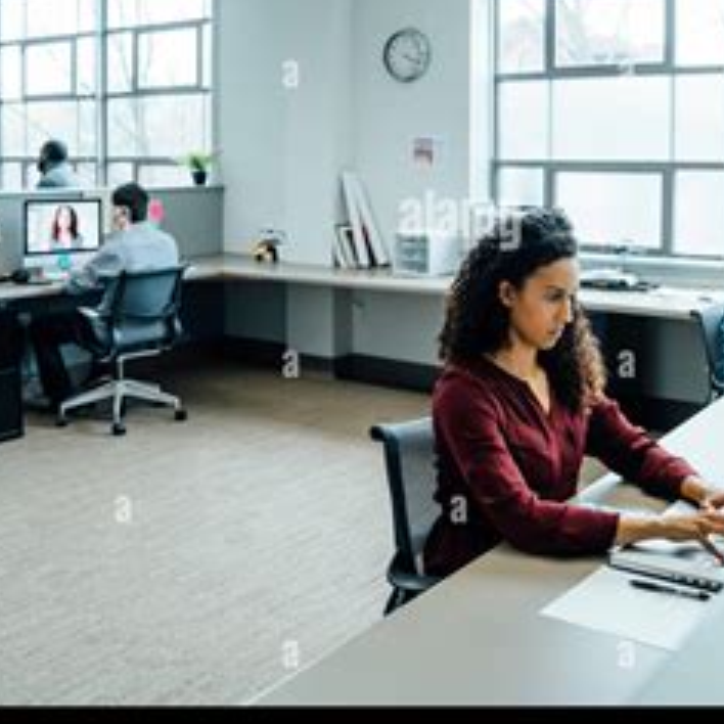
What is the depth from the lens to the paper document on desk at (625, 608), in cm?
154.6
